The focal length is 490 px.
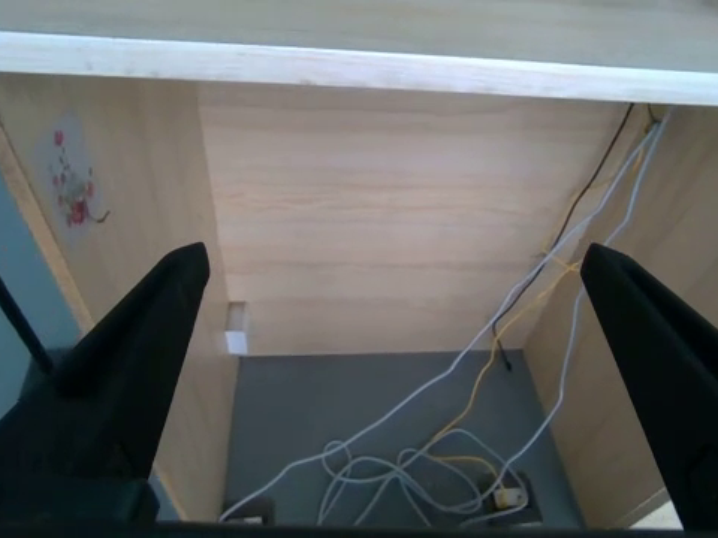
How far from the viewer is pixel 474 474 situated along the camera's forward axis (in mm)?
1031

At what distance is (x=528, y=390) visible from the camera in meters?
1.16

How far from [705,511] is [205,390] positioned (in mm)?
784

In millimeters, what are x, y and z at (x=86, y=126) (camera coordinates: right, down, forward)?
(-195, -101, 356)

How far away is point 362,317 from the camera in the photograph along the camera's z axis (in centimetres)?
109.8

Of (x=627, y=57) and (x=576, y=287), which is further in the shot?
(x=576, y=287)

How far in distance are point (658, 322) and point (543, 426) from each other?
1123 millimetres

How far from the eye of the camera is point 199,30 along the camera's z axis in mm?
240

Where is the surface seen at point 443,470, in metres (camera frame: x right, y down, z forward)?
(0.174, 0.423, 1.032)

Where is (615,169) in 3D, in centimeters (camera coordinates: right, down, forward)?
(43.5, -16.8, 84.8)

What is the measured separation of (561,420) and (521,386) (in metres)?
0.12

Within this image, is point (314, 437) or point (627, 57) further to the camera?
point (314, 437)

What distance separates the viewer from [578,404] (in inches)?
39.78

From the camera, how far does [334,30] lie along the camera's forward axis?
0.26m

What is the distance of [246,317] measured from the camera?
1012mm

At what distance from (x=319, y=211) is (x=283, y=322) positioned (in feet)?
1.03

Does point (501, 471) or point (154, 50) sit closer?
point (154, 50)

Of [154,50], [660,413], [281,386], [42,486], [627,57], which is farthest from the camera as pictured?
[281,386]

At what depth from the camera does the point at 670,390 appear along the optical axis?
0.311ft

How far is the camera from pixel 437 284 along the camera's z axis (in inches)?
41.07

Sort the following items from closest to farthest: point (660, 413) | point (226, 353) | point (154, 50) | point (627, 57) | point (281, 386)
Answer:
point (660, 413) < point (154, 50) < point (627, 57) < point (226, 353) < point (281, 386)

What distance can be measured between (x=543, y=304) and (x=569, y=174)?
0.35 m

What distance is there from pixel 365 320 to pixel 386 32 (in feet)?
2.89
